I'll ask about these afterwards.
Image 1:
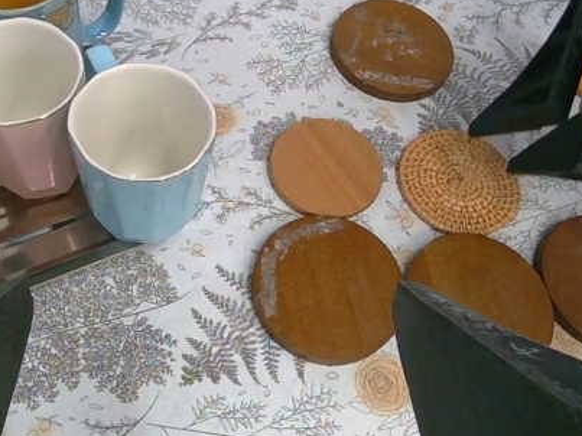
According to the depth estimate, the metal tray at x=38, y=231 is 442 millimetres from the camera.
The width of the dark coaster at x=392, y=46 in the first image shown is 108 millimetres.
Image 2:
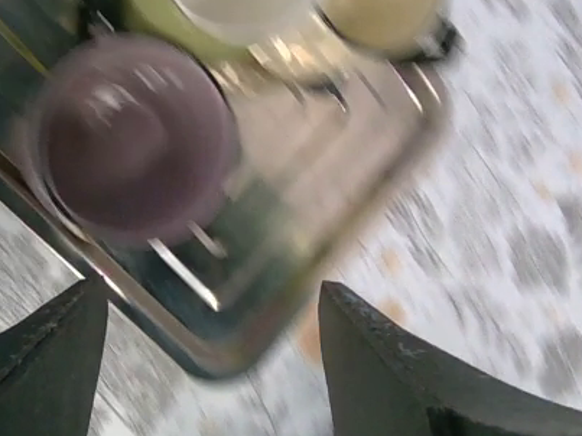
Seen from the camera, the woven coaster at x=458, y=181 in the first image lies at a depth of 494 millimetres.
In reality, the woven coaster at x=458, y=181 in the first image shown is 102 millimetres wide.
